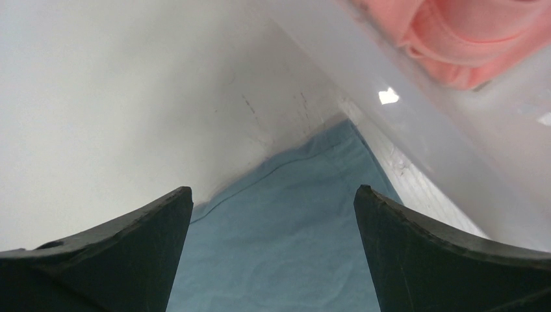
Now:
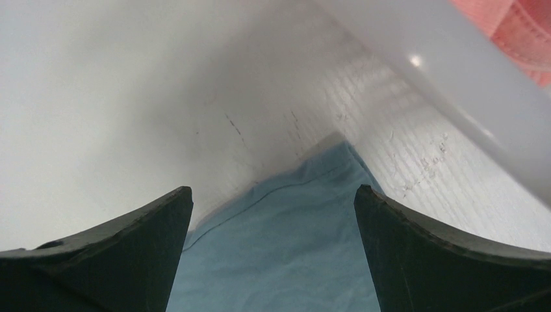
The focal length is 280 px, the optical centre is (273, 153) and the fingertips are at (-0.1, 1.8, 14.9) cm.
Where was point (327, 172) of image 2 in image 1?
[331, 147]
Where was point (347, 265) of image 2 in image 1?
[347, 238]
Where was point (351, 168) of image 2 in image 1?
[353, 144]
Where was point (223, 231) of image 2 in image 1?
[236, 202]
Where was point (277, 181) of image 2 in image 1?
[286, 156]
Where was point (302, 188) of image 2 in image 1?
[308, 162]
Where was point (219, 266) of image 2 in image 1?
[231, 235]
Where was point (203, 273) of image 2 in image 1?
[216, 242]
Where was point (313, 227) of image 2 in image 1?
[317, 200]
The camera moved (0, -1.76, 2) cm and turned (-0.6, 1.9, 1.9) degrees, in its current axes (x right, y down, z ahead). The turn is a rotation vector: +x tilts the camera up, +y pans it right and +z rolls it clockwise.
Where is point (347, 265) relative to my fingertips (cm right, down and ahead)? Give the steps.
Match in image 1: (347, 238)
Lens distortion: small
Without the rotation = (347, 238) rotated by (0.6, -1.9, -1.9) degrees = (340, 232)
Disparity in y = 232 - 265 = -33 px
Pixels from centre = 232 - 153 = 79 px
Depth = (focal length * move down - pixels from centre * move ahead) / disparity = (280 * (-1.76) - 79 * 2) / (-33) = (-492.8 - 158) / (-33) = -650.8 / (-33) = 19.7 cm
Right of the camera ~ 5.3 cm
Down from the camera ~ 8.0 cm
Offset = (right, down, depth) - fingertips = (5.3, 8.0, 19.7) - (-0.1, 1.8, 14.9) = (5.4, 6.2, 4.8) cm
Would the fingertips close on that exact spot? no
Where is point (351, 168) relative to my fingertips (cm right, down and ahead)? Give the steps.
Match in image 1: (353, 144)
Lens distortion: small
Without the rotation = (353, 144) rotated by (0.6, -1.9, -1.9) degrees = (343, 139)
Disparity in y = 139 - 168 = -29 px
Pixels from centre = 139 - 153 = -14 px
Depth = (focal length * move down - pixels from centre * move ahead) / disparity = (280 * (-1.76) - (-14) * 2) / (-29) = (-492.8 - (-28)) / (-29) = -464.8 / (-29) = 16.0 cm
Right of the camera = (x - centre x) * depth / focal length = (351 - 273) * 16.0 / 280 = 4.5 cm
Down from the camera = (y - centre y) * depth / focal length = (168 - 153) * 16.0 / 280 = 0.9 cm
Offset = (right, down, depth) - fingertips = (4.5, 0.9, 16.0) - (-0.1, 1.8, 14.9) = (4.6, -0.9, 1.1) cm
Would the fingertips close on that exact spot? maybe
